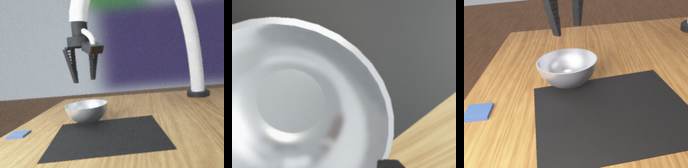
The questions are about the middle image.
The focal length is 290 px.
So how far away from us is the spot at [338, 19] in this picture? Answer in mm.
roughly 208 mm

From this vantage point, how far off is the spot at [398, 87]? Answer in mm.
roughly 226 mm

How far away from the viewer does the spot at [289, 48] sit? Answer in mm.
roughly 201 mm

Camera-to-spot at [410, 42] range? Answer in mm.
roughly 216 mm

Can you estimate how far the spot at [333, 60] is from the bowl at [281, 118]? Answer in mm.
roughly 64 mm

